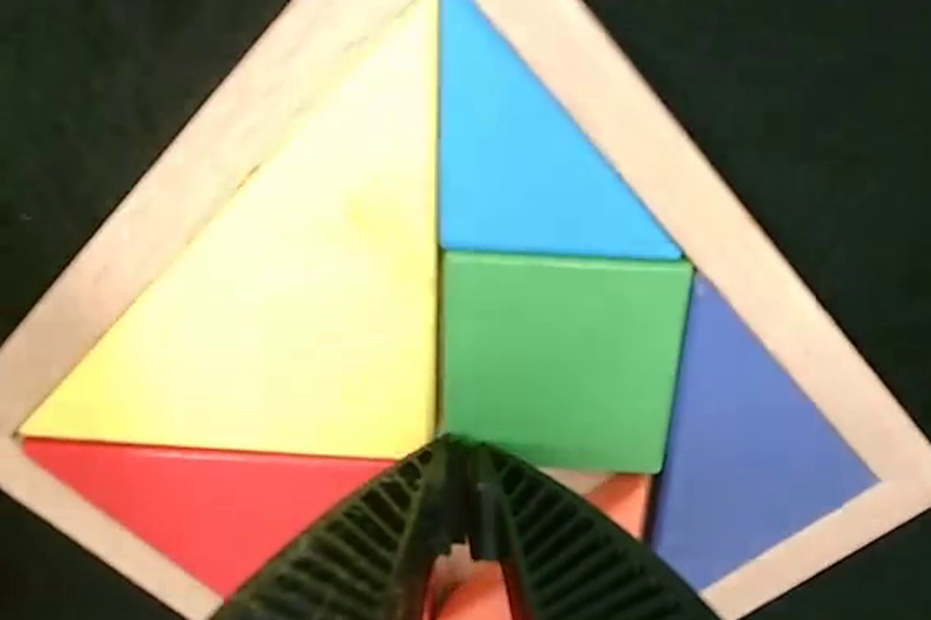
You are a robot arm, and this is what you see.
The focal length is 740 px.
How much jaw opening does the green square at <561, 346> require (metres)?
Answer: Somewhere near 0.039 m.
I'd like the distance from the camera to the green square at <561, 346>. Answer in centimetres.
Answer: It's 12.5 cm away.
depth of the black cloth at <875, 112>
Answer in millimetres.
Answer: I'd say 109 mm.
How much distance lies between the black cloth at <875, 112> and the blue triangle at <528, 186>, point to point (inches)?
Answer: 2.0 in
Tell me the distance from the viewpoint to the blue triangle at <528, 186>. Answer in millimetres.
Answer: The depth is 113 mm.
